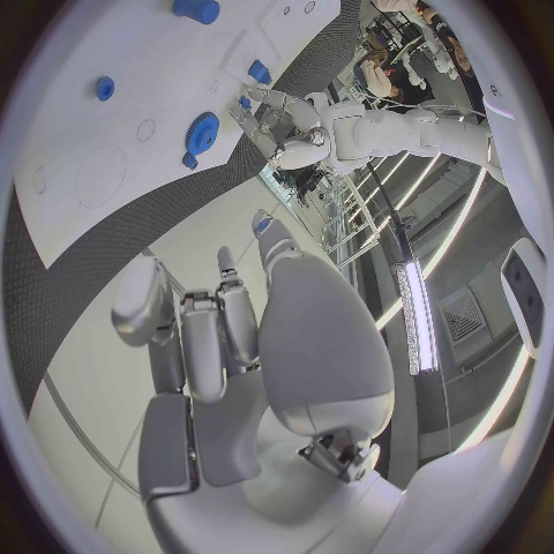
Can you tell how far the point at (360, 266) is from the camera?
2.687 metres from the camera.
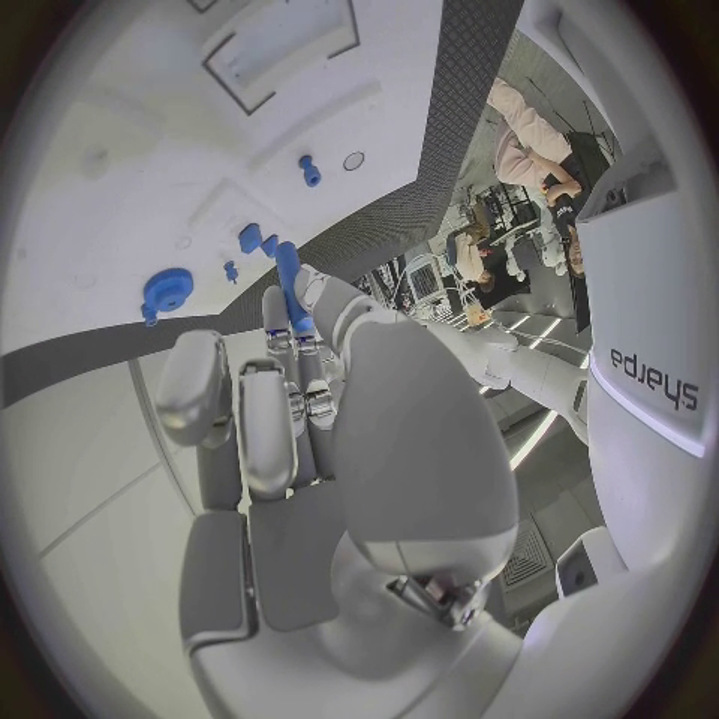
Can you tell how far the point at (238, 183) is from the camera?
0.125 metres from the camera.
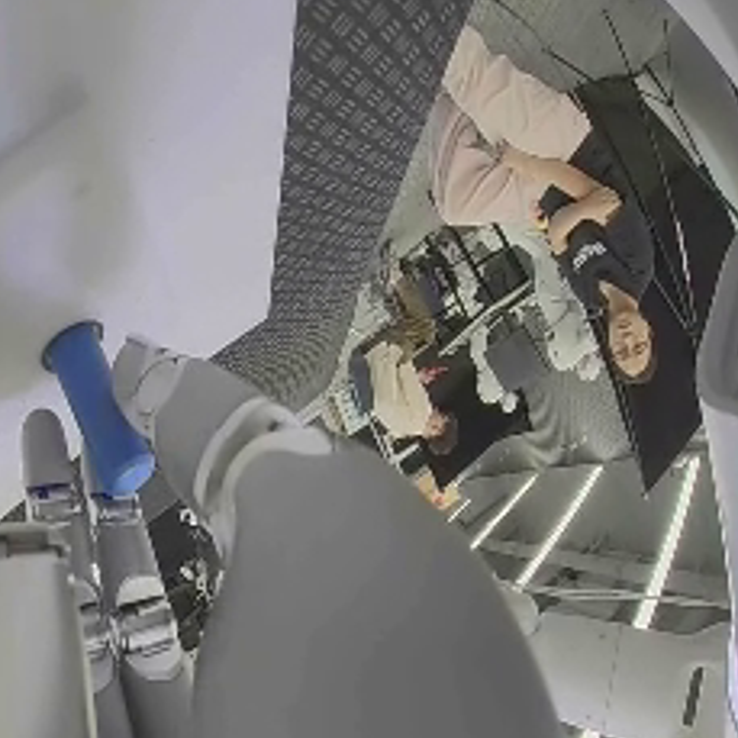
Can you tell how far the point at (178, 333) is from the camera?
0.175 metres from the camera.
